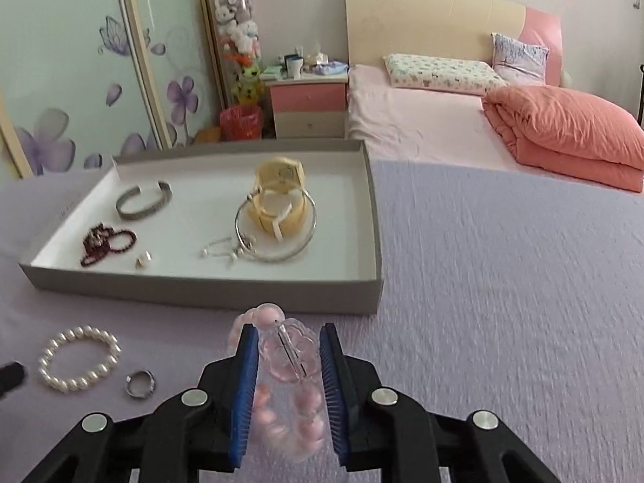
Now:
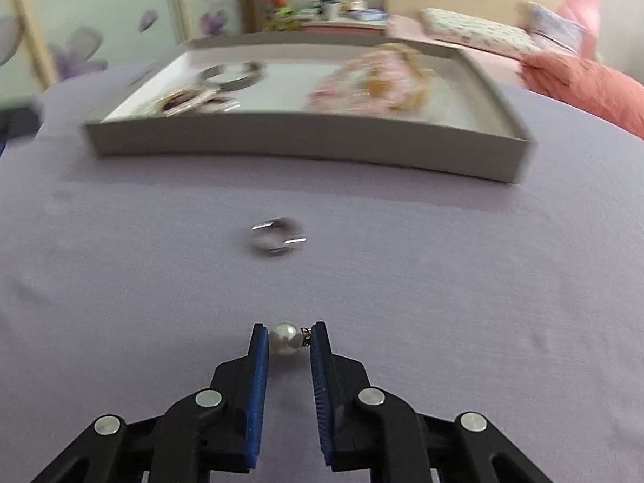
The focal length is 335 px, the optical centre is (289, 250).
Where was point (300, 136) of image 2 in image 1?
[165, 292]
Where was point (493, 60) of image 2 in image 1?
[455, 101]
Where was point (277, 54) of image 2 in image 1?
[188, 168]
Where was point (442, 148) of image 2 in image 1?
[284, 297]
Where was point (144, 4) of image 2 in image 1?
[109, 77]
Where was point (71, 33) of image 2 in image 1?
[38, 116]
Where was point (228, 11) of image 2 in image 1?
[195, 75]
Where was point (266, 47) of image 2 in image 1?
[179, 162]
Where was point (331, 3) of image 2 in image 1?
[294, 59]
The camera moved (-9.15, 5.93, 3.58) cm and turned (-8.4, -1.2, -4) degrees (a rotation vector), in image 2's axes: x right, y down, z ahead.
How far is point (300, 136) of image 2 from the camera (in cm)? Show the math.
In image 1: (165, 292)
Lens distortion: too large to triangulate
Estimated depth ≈ 19.4 cm
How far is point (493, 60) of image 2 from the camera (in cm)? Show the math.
In image 1: (455, 101)
Lens distortion: too large to triangulate
Estimated depth ≈ 116.1 cm
